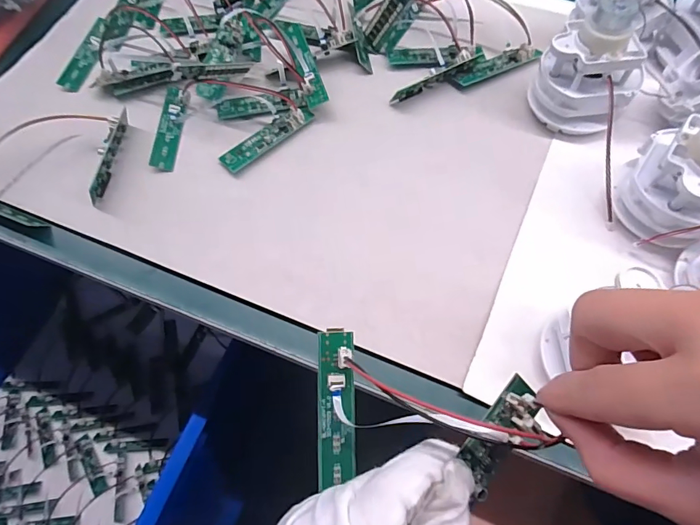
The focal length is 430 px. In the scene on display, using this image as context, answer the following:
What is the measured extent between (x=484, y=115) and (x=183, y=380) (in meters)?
0.537

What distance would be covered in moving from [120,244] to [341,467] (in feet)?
0.711

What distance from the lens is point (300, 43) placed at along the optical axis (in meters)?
0.363

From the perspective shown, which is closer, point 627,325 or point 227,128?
point 627,325

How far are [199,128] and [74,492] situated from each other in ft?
1.700

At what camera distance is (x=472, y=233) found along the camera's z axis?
0.298m

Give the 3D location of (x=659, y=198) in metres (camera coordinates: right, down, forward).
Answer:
(0.190, -0.039, 0.267)

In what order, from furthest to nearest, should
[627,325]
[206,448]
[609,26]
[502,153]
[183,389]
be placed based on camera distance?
[183,389] → [206,448] → [502,153] → [609,26] → [627,325]

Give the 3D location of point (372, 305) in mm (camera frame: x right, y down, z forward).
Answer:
(15, 28, 281)

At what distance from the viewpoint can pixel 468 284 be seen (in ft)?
0.917

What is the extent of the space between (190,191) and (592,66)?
0.296 metres

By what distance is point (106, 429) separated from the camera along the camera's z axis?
61.3cm

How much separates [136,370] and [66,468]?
0.148m

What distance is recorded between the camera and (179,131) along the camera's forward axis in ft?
1.159

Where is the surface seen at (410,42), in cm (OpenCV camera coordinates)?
(5.5, -20.3, 40.1)

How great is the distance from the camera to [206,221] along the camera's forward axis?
1.038 feet

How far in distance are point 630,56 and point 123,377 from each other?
0.703 metres

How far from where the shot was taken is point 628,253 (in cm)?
28.9

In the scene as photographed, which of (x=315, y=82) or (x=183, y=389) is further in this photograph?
(x=183, y=389)

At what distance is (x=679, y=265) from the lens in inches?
10.69

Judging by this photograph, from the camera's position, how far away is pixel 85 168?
0.333 m

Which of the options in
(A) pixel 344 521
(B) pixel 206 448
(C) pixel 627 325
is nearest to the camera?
(C) pixel 627 325

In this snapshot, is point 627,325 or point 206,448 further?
point 206,448
